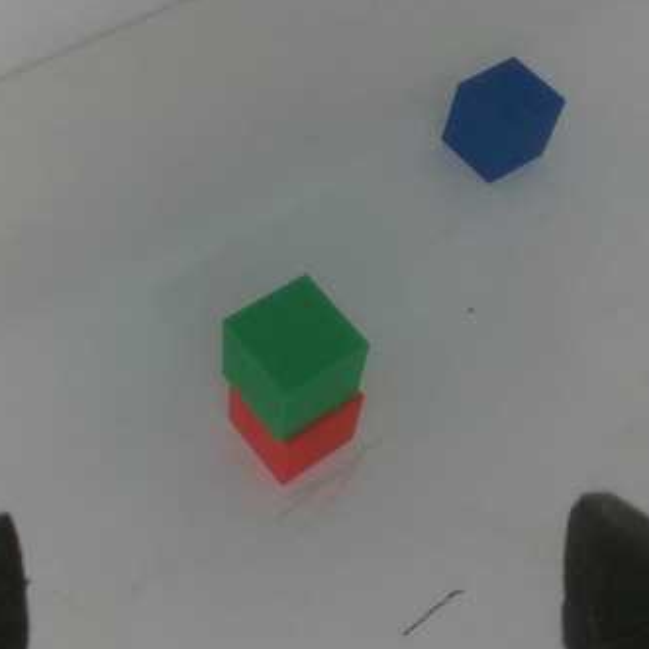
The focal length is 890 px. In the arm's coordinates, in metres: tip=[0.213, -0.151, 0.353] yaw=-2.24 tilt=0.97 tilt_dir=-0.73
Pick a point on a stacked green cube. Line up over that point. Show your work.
Stacked green cube: at (297, 348)
Spot straight below the gripper: below the picture
Gap right in the picture ≈ 0.024 m
Gap up in the picture ≈ 0.189 m
Picture right, in the arm's axes = (cos(yaw), sin(yaw)) = (cos(-2.24), sin(-2.24)) = (-0.620, -0.784)
Picture up, in the arm's axes = (-sin(yaw), cos(yaw)) = (0.784, -0.620)
Move = gap right * picture right + gap up * picture up = 0.024 * (-0.620, -0.784) + 0.189 * (0.784, -0.620) = (0.133, -0.136) m
New position = tip + move = (0.213, -0.151) + (0.133, -0.136) = (0.346, -0.287) m
Distance to move = sqrt(0.133^2 + (-0.136)^2) = 0.190 m
Lined up to begin with (within 0.02 m)? 0.190 >= 0.02, so no
